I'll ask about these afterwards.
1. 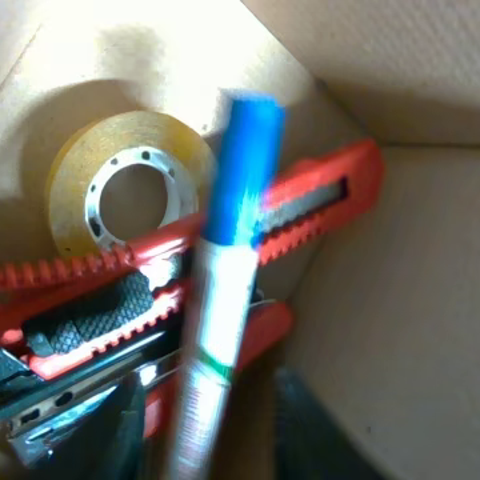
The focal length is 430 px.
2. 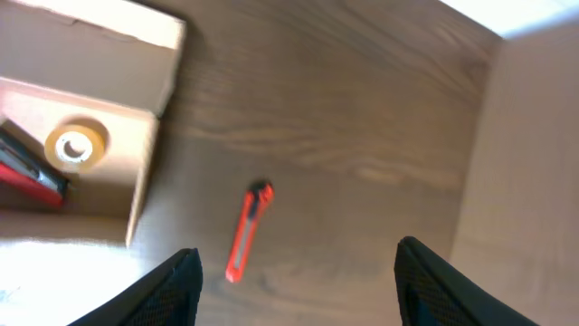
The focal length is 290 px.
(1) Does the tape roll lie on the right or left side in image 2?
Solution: Left
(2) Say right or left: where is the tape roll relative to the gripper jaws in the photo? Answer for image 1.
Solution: Left
